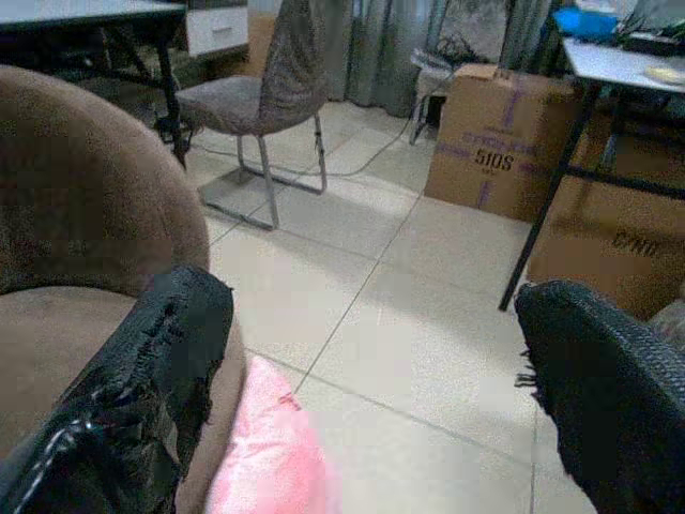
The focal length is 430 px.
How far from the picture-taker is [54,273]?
0.712 m

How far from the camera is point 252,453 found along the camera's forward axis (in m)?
0.566

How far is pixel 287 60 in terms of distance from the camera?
4.127 ft

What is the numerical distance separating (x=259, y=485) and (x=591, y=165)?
1.108 m

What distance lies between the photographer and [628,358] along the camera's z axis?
65mm

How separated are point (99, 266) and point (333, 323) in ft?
2.162

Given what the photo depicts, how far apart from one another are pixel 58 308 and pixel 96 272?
0.078 m

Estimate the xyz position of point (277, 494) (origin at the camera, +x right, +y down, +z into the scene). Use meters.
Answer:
(-0.079, 0.301, 0.541)

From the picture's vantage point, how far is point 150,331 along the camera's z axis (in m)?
0.065

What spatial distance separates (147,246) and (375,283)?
32.00 inches

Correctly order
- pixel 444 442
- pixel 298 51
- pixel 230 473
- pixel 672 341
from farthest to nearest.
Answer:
pixel 298 51
pixel 444 442
pixel 672 341
pixel 230 473

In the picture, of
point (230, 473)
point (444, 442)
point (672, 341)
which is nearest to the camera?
point (230, 473)

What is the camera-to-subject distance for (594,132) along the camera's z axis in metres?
1.130

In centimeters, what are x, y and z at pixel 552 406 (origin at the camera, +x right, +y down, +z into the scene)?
(4.4, 3.2, 8.9)

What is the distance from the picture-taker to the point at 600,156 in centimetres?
109.1

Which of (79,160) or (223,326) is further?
(79,160)

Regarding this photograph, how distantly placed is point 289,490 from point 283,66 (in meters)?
1.112

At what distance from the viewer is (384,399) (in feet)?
3.366

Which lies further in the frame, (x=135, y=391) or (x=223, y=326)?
(x=223, y=326)

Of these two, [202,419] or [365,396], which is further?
[365,396]

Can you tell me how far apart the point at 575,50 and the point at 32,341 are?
1454mm

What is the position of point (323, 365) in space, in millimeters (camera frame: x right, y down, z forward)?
(-44, 283, 1094)

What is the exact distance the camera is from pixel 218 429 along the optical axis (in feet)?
1.884
